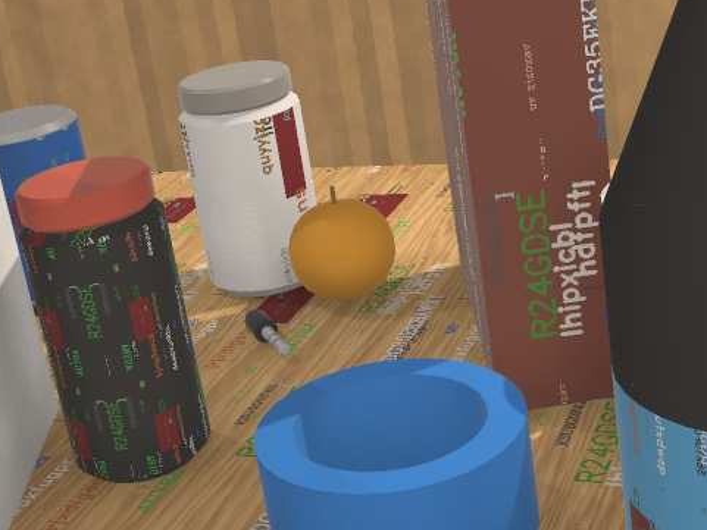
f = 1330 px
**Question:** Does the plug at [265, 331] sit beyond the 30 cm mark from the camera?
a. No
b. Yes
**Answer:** b

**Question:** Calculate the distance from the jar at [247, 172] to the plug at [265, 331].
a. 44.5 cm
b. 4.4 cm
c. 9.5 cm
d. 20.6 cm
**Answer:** c

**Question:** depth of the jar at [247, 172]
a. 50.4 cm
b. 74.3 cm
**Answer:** b

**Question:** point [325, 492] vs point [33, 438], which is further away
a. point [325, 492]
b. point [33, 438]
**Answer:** b

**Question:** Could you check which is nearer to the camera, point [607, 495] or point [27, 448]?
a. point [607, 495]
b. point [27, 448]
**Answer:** a

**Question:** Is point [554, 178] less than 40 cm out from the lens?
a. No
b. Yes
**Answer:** a

